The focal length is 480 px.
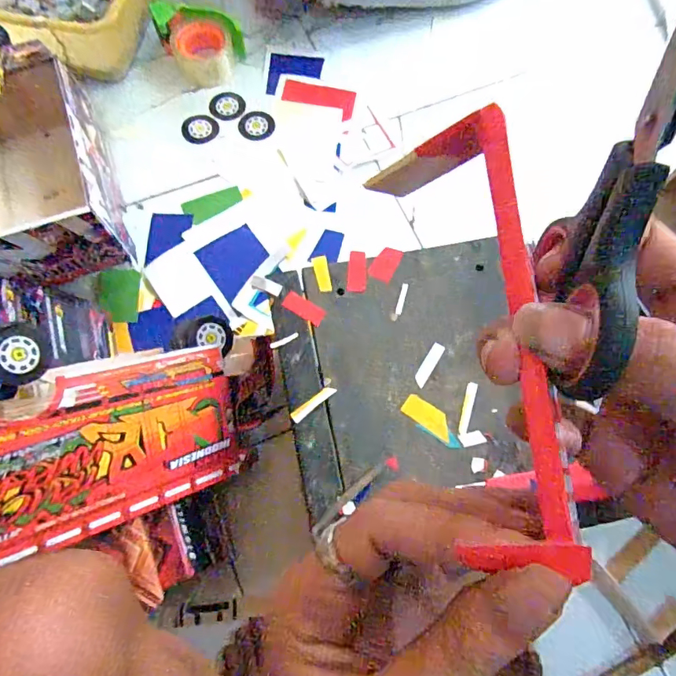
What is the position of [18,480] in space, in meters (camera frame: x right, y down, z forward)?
(-0.242, 0.108, 0.362)

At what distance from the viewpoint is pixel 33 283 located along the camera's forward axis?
1.675 ft

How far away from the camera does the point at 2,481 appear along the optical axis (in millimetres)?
355

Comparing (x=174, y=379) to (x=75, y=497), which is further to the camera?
(x=174, y=379)

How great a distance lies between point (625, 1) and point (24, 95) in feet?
3.056

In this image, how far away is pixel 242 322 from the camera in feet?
2.155

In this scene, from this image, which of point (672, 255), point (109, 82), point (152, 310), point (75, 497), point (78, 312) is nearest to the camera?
point (672, 255)

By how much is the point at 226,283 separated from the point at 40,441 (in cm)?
34.3

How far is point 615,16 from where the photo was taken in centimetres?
80.1

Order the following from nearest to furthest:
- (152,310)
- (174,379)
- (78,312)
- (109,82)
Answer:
(174,379) < (78,312) < (152,310) < (109,82)

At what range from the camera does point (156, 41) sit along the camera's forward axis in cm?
75.3

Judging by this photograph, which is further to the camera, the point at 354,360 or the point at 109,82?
the point at 109,82

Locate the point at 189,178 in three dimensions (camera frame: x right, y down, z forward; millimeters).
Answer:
(-222, -237, 712)

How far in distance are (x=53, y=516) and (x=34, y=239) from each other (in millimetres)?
288

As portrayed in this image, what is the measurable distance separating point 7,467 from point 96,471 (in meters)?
0.063

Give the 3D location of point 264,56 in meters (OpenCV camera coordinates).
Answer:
(-0.119, -0.453, 0.771)

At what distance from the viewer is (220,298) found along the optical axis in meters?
0.664

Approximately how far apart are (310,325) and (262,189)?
0.354 metres

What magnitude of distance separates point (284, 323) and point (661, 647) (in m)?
0.553

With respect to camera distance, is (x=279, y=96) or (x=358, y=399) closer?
(x=358, y=399)

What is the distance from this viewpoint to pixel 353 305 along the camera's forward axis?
452 millimetres

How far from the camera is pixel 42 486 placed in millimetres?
372

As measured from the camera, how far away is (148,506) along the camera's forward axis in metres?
0.429
